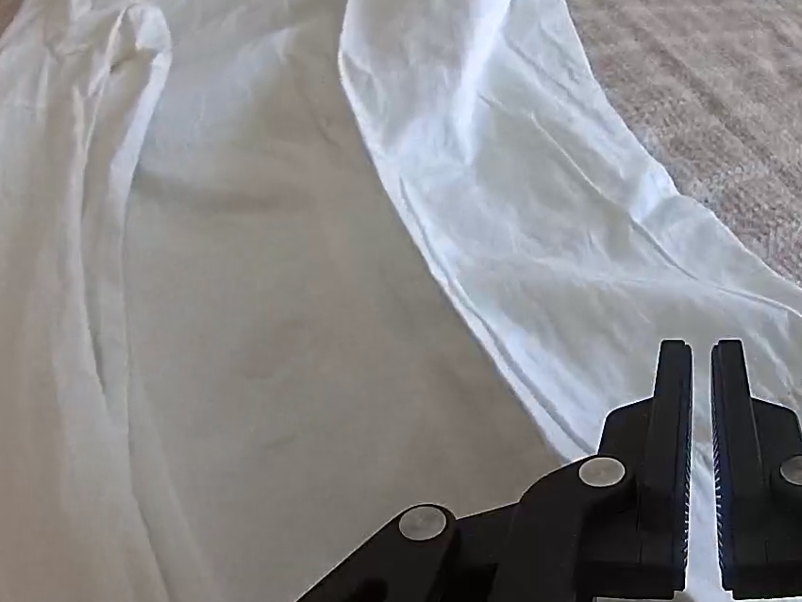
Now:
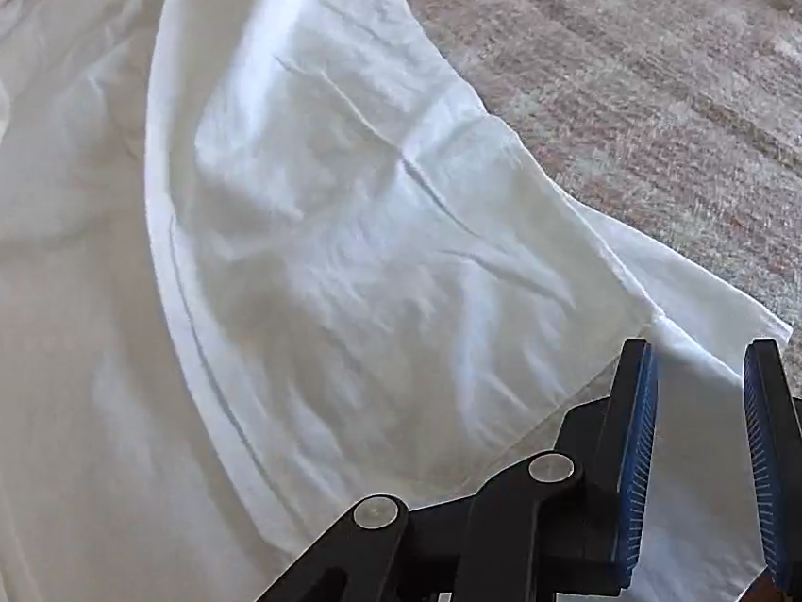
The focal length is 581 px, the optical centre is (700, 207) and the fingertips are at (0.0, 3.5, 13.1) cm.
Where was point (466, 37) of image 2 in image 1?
[646, 115]
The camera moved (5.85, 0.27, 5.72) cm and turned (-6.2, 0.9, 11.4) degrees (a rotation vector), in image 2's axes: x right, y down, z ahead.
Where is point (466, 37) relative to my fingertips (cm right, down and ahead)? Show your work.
Match in image 1: (646, 115)
Lens distortion: too large to triangulate
Estimated depth ≈ 23.6 cm
Right of the camera ≈ -10.4 cm
Down from the camera ≈ -7.6 cm
Offset = (right, down, depth) − fingertips = (-10.4, -7.6, 23.6) − (0.0, 3.5, 13.1) = (-10.4, -11.1, 10.5) cm
If I closed now, would that point be between the fingertips? no
